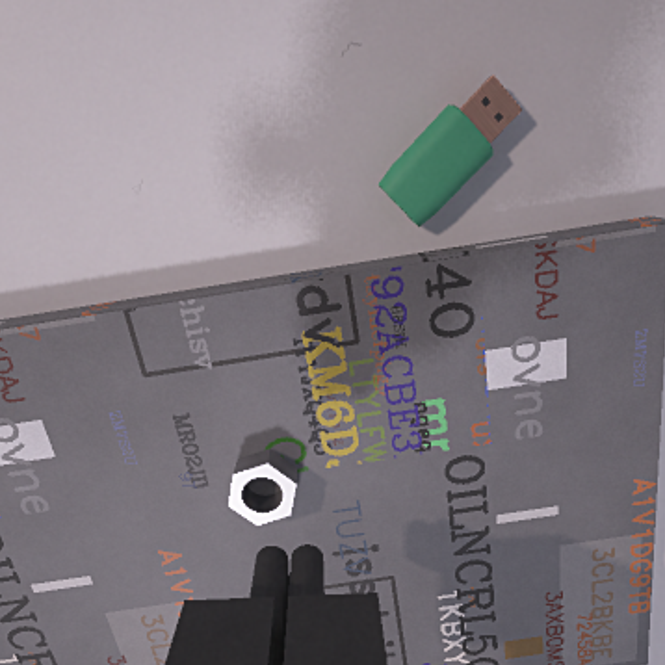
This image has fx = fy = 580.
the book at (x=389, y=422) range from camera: 18 centimeters
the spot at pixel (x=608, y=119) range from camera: 17 centimeters
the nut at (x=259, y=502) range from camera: 18 centimeters
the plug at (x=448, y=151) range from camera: 16 centimeters
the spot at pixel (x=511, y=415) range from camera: 18 centimeters
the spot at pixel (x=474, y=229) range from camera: 17 centimeters
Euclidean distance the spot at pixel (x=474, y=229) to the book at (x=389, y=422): 6 centimeters
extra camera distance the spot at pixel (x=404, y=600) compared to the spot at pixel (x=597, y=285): 3 centimeters
